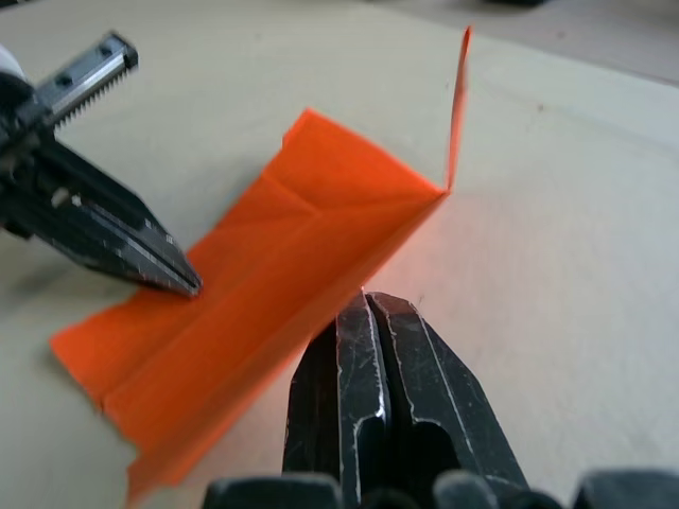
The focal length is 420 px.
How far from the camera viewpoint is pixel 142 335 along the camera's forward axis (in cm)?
15.2

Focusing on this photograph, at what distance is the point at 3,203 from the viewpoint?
14.5cm

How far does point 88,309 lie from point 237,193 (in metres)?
0.080

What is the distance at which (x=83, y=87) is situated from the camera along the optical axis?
0.147 m

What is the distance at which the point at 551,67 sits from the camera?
24.4 centimetres

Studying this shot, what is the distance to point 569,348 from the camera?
0.423ft

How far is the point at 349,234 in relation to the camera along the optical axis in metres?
0.168

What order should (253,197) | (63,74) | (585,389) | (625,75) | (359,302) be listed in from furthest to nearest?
(625,75) > (253,197) > (63,74) > (585,389) > (359,302)

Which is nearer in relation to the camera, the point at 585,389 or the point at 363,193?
the point at 585,389

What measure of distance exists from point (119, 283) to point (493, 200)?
16.2 centimetres

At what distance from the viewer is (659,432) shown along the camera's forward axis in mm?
110

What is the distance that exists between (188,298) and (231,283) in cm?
1.8

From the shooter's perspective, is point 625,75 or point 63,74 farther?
point 625,75

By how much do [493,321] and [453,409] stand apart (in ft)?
0.282

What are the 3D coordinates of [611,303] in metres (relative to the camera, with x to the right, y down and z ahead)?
(0.091, 0.018, 0.137)

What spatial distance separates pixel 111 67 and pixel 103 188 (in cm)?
4.5

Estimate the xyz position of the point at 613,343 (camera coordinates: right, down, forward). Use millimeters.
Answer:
(86, 29, 128)

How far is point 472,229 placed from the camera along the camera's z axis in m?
0.165

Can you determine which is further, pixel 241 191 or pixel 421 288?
pixel 241 191

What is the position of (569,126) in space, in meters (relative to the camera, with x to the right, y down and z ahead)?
(0.114, -0.062, 0.203)

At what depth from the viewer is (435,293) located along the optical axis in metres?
0.148

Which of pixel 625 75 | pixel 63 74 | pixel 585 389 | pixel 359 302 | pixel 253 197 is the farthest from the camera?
pixel 625 75

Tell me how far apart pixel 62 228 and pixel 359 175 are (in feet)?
0.382
